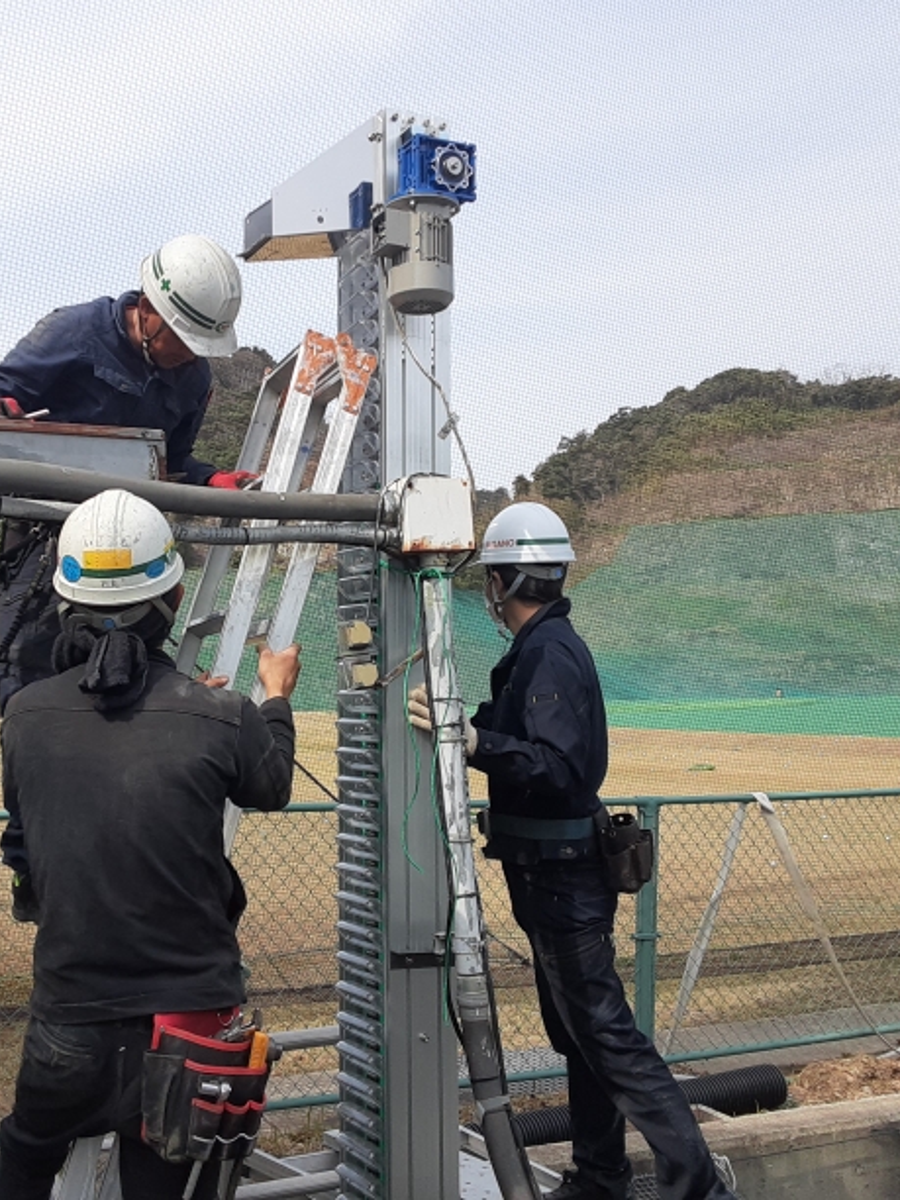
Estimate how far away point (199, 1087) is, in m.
2.13
